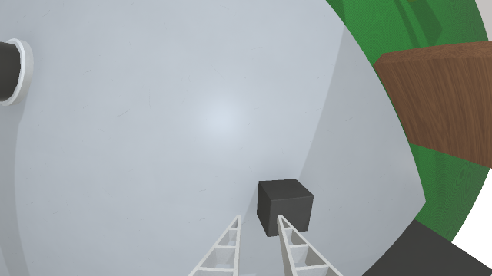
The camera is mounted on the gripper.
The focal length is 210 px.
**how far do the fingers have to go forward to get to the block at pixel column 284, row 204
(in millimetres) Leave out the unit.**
27

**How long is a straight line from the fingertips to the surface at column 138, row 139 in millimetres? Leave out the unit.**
148

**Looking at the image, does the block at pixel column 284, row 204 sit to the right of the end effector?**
Yes.

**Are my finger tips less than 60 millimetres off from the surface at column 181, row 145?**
No.

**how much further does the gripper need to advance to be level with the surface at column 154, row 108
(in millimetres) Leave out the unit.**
57

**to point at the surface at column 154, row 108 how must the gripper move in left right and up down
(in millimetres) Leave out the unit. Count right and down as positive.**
(-107, -88)

